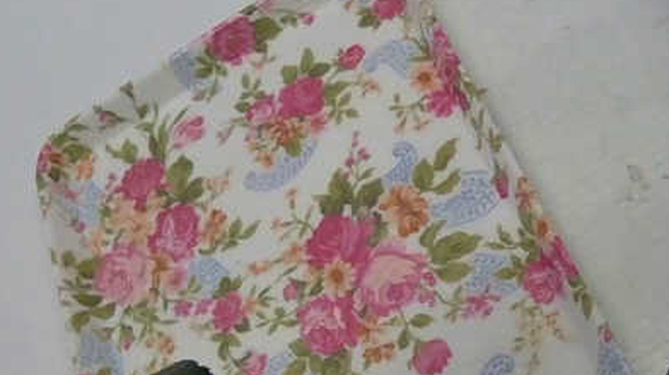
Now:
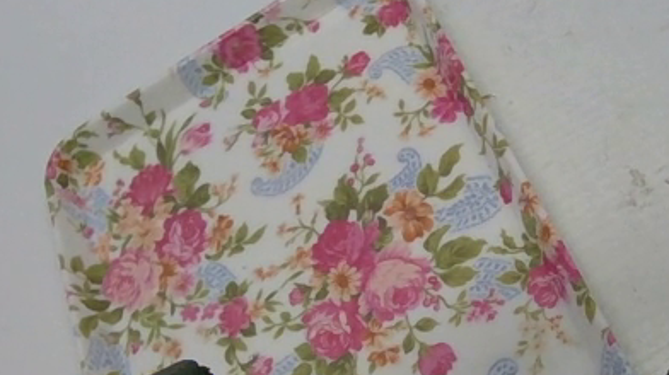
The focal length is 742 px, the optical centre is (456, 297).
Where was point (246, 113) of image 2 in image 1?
[240, 106]
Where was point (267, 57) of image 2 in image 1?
[260, 49]
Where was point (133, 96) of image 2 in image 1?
[126, 88]
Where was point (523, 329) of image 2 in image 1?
[519, 326]
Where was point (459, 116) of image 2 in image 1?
[456, 110]
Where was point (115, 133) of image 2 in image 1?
[107, 126]
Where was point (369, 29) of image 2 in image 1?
[364, 22]
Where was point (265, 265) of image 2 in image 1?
[259, 259]
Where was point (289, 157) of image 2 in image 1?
[283, 151]
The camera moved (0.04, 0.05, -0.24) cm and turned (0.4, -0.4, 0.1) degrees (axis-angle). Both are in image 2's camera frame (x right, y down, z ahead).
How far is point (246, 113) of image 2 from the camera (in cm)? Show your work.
Match in image 1: (240, 106)
Lens distortion: small
With the camera's turn undone = (240, 106) rotated by (-0.4, 0.4, -0.1) degrees = (246, 112)
Disparity in y = 112 − 113 = -1 px, too small to triangulate
Estimated depth ≈ 36.4 cm
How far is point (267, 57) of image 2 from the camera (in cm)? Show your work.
Match in image 1: (260, 49)
Lens distortion: small
With the camera's turn undone = (260, 49) rotated by (-0.4, 0.4, -0.1) degrees = (266, 56)
Disparity in x = 266 − 267 = -1 px, too small to triangulate
Estimated depth ≈ 36.9 cm
